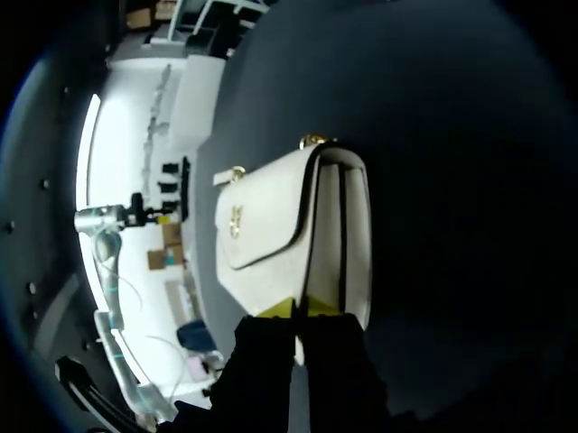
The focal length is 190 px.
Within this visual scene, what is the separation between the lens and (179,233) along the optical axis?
7.759ft

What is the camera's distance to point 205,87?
0.46 metres

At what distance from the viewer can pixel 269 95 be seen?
230 millimetres

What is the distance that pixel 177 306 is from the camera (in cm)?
242.4

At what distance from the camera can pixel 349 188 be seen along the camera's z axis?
0.13 metres

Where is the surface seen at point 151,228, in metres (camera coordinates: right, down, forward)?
(-1.987, 0.053, 2.046)

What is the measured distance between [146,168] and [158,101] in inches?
31.71

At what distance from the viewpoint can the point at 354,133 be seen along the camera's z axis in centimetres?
13.2

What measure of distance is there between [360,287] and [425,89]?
0.477 ft

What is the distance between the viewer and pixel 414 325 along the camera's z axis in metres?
0.10

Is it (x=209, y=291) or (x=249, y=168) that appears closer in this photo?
(x=249, y=168)

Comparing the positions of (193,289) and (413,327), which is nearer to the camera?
(413,327)

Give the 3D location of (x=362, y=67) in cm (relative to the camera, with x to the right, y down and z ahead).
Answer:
(5.4, -13.2, 11.4)

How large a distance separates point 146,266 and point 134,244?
14.77 inches

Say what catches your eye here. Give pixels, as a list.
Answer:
- bag (289, 217)

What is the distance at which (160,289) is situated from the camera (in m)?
2.21

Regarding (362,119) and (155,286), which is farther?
(155,286)

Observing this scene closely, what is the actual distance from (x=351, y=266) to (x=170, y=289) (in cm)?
311.0
